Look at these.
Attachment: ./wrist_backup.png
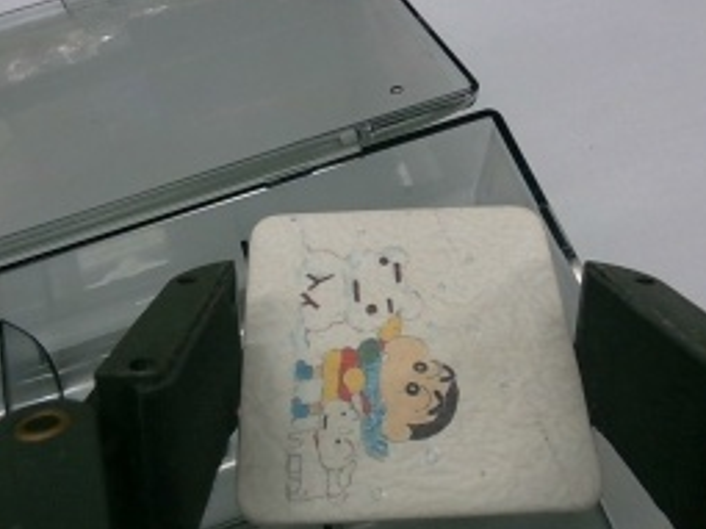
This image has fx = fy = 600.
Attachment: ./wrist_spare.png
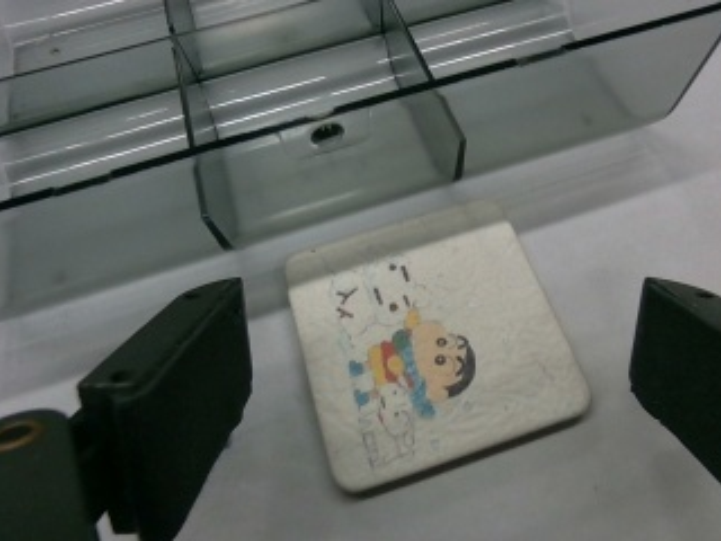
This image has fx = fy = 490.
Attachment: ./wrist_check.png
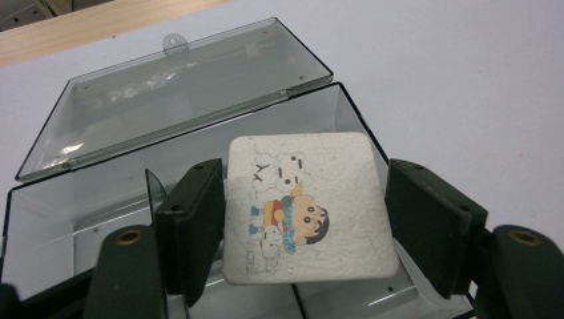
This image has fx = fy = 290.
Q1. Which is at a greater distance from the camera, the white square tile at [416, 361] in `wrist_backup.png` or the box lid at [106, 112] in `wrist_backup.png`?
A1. box lid

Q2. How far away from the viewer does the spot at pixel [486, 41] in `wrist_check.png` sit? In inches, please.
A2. 9.2

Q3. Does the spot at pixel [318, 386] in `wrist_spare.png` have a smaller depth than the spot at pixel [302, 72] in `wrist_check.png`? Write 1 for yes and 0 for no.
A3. 1

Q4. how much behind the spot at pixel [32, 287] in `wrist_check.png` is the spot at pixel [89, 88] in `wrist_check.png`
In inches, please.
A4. 3.6

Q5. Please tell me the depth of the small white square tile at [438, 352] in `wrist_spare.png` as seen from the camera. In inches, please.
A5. 4.4

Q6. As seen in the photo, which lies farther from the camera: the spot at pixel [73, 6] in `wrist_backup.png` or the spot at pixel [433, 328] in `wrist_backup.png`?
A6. spot at pixel [73, 6] in `wrist_backup.png`

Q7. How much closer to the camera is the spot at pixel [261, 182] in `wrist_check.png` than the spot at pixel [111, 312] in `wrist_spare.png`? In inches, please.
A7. 1.4

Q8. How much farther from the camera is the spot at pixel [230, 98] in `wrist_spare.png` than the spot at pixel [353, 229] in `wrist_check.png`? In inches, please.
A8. 2.7

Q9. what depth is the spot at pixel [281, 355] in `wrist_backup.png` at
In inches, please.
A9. 3.5

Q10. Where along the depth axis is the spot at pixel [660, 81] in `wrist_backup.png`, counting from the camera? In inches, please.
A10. 7.4

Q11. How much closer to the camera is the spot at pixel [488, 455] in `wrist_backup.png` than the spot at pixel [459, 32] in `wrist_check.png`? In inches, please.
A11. 6.2

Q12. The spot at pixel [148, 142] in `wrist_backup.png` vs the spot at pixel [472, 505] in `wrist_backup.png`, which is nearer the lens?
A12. spot at pixel [472, 505] in `wrist_backup.png`

